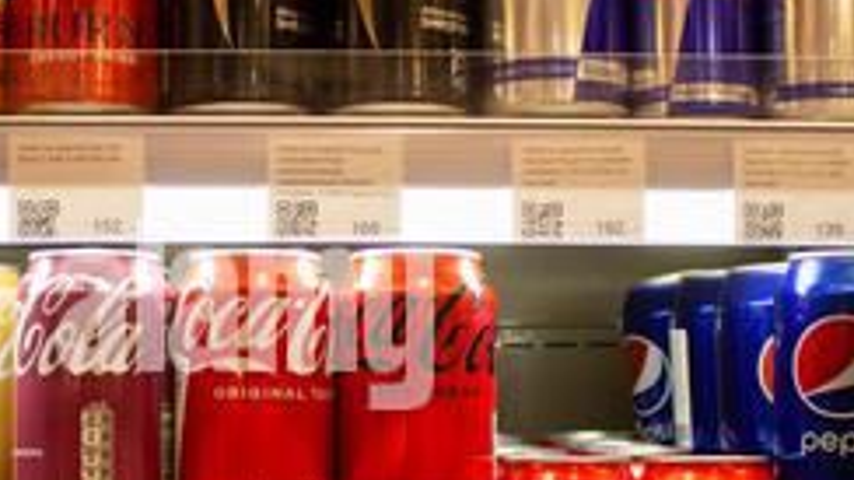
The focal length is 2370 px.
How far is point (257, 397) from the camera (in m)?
0.961
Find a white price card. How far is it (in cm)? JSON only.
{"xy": [579, 190], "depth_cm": 93.6}
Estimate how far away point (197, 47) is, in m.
0.962
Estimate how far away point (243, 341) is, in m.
0.965
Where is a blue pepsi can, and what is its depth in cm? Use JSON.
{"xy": [852, 387], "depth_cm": 96.9}
